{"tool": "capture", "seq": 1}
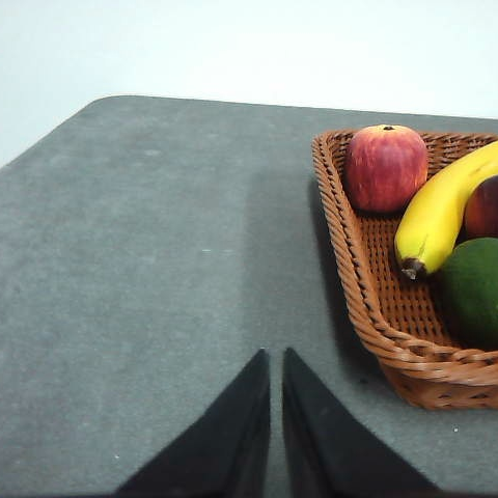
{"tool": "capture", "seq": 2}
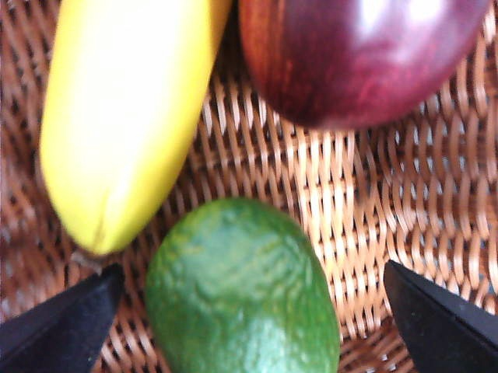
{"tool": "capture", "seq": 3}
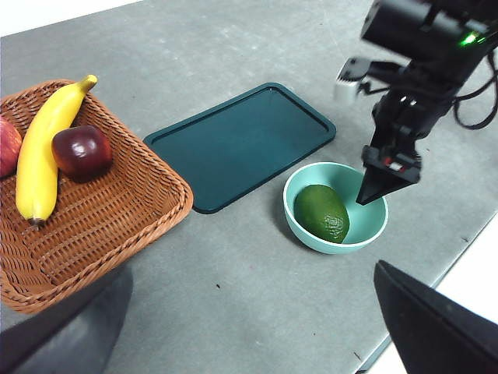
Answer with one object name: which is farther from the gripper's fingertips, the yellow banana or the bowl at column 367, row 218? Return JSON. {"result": "yellow banana"}
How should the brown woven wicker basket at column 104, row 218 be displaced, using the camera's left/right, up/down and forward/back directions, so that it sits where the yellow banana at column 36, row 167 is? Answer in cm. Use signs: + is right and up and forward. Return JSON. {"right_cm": -7.1, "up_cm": 6.0, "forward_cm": -1.3}
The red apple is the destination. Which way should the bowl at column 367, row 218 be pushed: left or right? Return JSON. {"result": "left"}
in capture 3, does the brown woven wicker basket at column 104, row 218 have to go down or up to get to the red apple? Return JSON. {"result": "up"}
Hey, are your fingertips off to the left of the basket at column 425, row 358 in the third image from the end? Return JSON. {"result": true}
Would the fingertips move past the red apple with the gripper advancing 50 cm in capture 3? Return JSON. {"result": true}
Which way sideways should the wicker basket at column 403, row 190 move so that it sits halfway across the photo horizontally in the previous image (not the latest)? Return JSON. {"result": "left"}
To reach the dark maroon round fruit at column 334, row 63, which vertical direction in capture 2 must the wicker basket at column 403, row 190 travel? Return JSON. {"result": "up"}
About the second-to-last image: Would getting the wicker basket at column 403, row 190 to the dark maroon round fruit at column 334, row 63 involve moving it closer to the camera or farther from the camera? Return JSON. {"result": "closer"}
